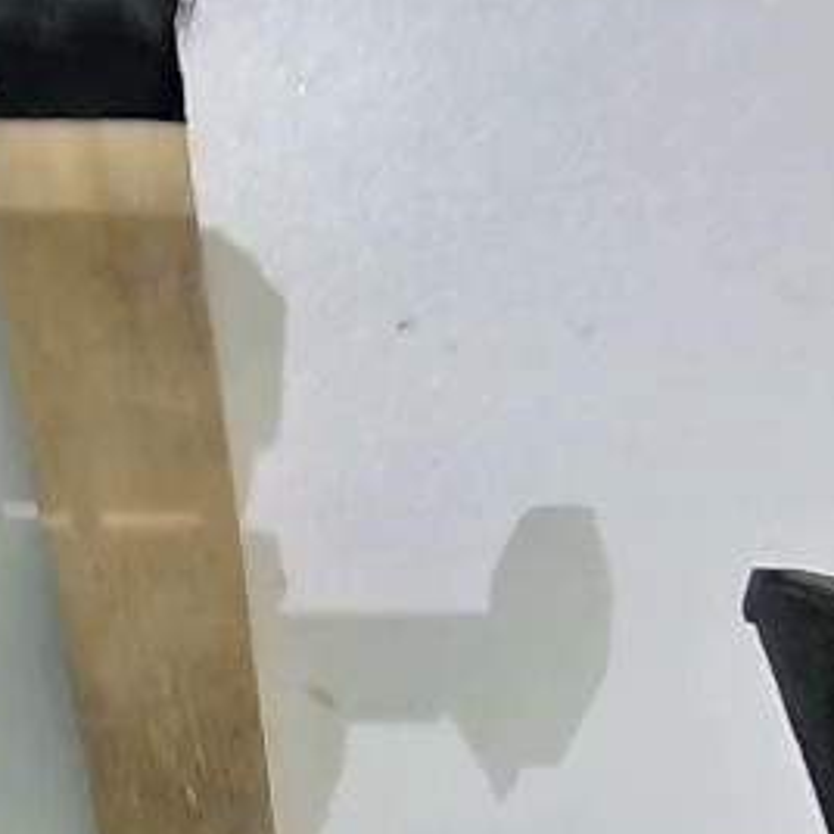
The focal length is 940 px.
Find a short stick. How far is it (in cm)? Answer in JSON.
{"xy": [129, 564], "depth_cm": 12.1}
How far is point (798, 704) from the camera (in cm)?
9.0
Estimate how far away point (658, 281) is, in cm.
12.7
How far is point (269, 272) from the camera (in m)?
0.123
